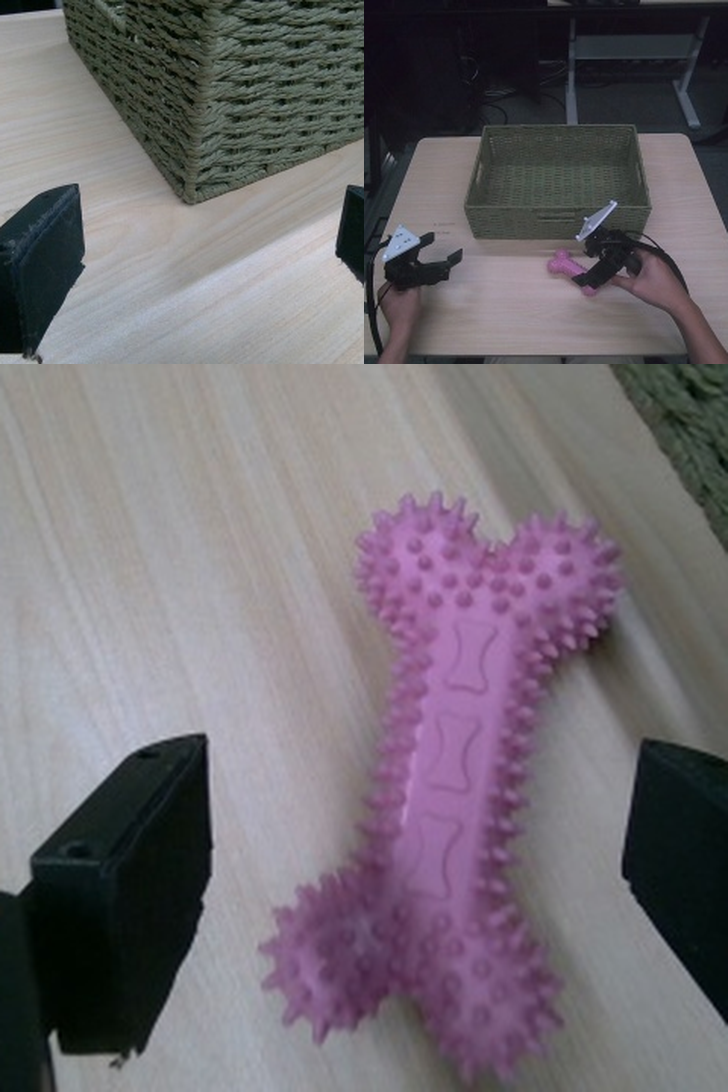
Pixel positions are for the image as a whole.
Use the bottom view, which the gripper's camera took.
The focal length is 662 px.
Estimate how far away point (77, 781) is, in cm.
16.8
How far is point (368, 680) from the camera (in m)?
0.166
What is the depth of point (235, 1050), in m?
0.149
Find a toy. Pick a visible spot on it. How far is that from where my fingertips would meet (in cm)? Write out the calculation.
Where the fingertips would meet: at (406, 766), depth ≈ 11.2 cm
Toy: at (462, 775), depth ≈ 13.0 cm
Forward = object depth - fingertip depth = 13.0 - 11.2 = 1.8 cm
Right of the fingertips ≈ 1.3 cm
Down from the fingertips ≈ 0.3 cm
Straight-line distance = √(forward² + right² + down²) = √(1.8² + 1.3² + 0.3²) = 2.2 cm
